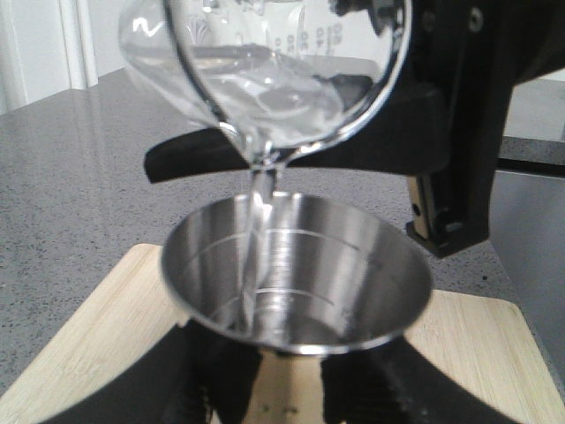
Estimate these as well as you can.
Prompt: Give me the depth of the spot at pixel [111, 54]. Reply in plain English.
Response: The depth of the spot at pixel [111, 54] is 35.1 in.

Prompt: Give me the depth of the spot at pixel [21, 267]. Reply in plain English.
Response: The depth of the spot at pixel [21, 267] is 12.6 in.

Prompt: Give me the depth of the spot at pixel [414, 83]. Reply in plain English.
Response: The depth of the spot at pixel [414, 83] is 4.1 in.

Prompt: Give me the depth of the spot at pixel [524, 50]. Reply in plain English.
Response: The depth of the spot at pixel [524, 50] is 4.1 in.

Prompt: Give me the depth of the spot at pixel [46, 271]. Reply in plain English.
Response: The depth of the spot at pixel [46, 271] is 12.5 in.

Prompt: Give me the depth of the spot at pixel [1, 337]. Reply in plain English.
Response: The depth of the spot at pixel [1, 337] is 10.2 in.

